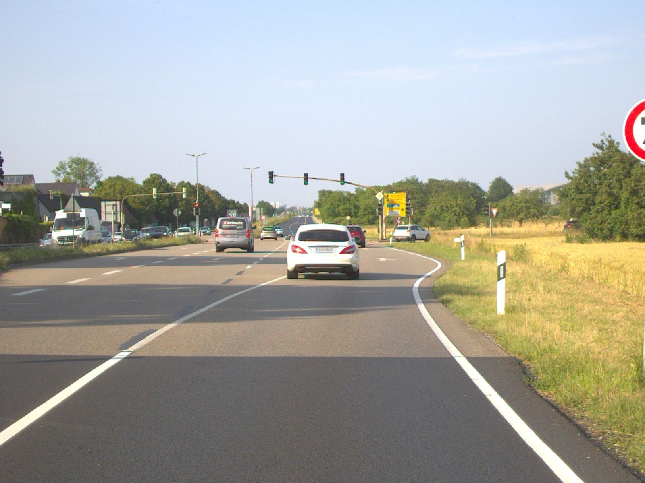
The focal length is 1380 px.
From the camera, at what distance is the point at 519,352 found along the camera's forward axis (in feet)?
51.5

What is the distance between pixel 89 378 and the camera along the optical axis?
13204 millimetres

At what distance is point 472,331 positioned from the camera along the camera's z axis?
1901cm

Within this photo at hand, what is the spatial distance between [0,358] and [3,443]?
576 centimetres

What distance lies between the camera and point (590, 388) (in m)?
12.2

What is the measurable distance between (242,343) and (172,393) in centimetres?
464

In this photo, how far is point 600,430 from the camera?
10.5 meters

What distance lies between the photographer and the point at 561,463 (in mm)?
8748

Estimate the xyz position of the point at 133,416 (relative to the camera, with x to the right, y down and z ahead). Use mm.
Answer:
(-1468, 1352, 10766)

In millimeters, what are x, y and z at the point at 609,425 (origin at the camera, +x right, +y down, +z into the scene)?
(2199, 1401, 10570)

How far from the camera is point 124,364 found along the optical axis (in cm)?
1455

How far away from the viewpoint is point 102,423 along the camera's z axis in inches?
409

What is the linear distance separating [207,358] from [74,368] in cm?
160

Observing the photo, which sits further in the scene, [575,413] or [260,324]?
[260,324]

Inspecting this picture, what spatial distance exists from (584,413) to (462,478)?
336cm

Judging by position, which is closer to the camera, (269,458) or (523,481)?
(523,481)

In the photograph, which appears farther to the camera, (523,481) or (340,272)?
(340,272)

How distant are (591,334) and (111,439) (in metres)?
9.68

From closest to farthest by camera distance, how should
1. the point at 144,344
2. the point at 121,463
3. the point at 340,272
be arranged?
the point at 121,463, the point at 144,344, the point at 340,272

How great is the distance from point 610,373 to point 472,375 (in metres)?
1.34

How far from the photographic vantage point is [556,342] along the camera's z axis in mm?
16737

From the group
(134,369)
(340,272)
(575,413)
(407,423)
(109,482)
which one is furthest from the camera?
(340,272)

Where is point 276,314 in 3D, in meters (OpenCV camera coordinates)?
(-0.74, 1.18, 22.36)
